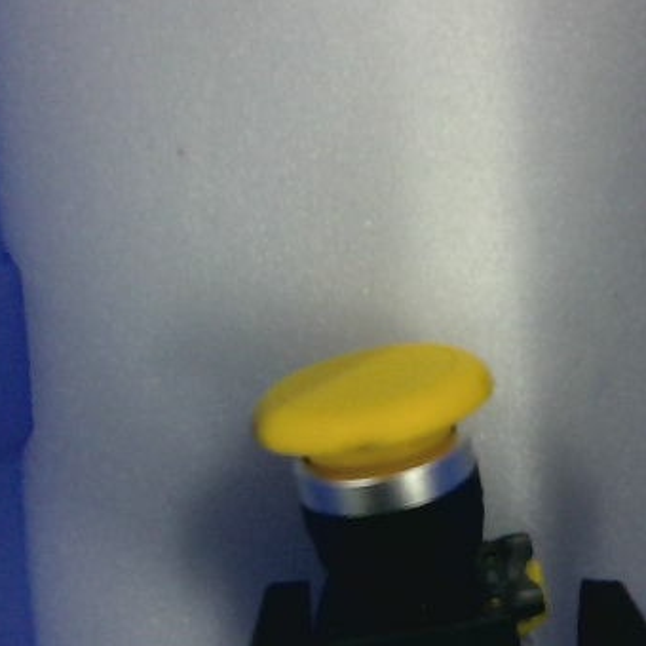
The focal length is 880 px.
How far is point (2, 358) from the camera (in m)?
0.16
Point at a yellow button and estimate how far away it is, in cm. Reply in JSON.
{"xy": [367, 411], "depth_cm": 13.4}
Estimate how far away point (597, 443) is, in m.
0.16
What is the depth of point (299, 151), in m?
0.16
